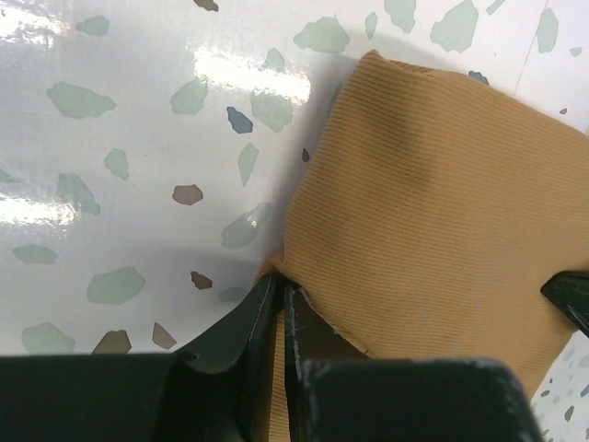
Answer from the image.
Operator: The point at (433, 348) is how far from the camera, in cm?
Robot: 15.4 cm
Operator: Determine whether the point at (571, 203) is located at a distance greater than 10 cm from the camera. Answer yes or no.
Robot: yes
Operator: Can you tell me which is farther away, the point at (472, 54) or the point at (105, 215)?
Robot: the point at (472, 54)
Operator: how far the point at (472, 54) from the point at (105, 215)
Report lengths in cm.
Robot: 15.9 cm
